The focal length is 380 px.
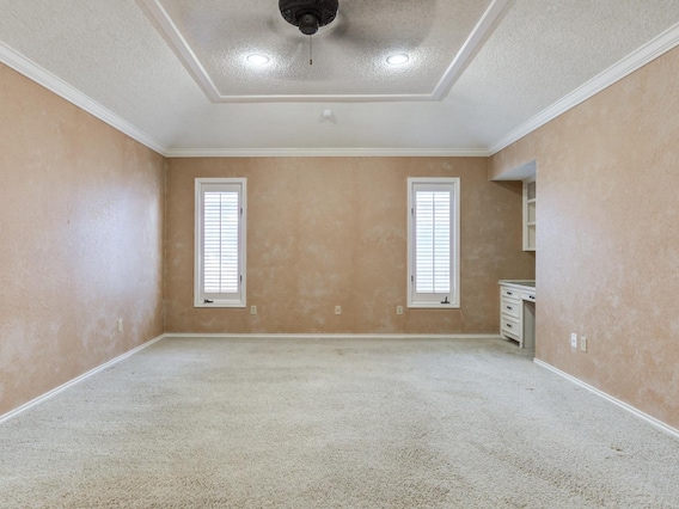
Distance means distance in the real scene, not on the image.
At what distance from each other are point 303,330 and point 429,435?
3.11 metres

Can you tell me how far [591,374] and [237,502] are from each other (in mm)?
3117

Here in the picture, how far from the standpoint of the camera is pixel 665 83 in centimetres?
266

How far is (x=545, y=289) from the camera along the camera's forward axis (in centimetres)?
409

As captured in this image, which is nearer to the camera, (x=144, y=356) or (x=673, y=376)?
(x=673, y=376)

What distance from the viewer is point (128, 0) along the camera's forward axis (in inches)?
101

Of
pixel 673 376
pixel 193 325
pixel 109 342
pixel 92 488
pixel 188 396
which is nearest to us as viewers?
pixel 92 488

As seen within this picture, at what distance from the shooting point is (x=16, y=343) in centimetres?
271

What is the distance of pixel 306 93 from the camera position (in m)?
4.18

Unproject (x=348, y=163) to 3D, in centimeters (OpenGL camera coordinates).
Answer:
(12, 132, -544)

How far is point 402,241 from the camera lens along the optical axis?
546 centimetres

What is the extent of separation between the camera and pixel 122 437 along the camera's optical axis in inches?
94.2

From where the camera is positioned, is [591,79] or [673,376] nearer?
[673,376]

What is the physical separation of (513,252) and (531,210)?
0.64m

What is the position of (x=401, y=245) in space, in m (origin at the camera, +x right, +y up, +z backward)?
(0.88, 0.13, -5.46)

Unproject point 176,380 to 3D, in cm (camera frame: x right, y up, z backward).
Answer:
(-155, -119, -350)

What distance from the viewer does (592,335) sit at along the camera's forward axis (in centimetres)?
337

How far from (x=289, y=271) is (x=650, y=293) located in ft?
12.9

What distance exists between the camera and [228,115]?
4605 mm

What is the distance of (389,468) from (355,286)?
3.40 meters

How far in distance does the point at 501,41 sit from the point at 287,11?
1777 mm

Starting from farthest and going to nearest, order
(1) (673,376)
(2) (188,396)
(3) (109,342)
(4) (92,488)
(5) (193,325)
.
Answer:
(5) (193,325) > (3) (109,342) > (2) (188,396) > (1) (673,376) > (4) (92,488)

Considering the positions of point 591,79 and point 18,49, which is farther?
point 591,79
